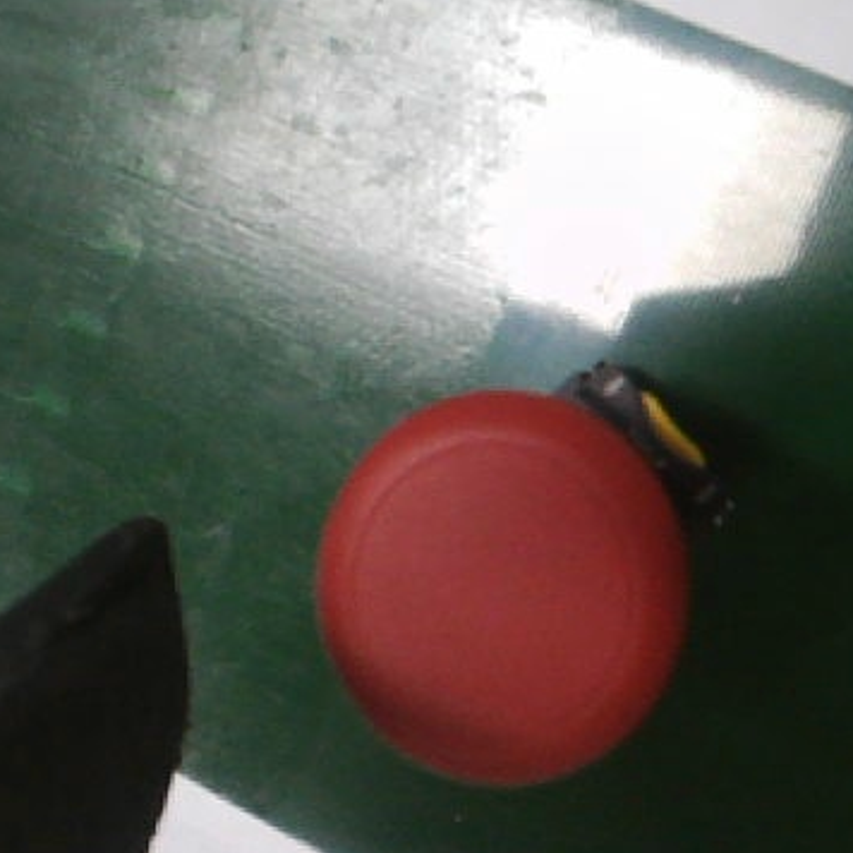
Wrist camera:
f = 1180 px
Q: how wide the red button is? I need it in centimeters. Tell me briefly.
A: The red button measures 3.7 cm across.
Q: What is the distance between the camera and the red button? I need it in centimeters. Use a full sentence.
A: From the look of it, the red button is 11.3 cm from the camera.
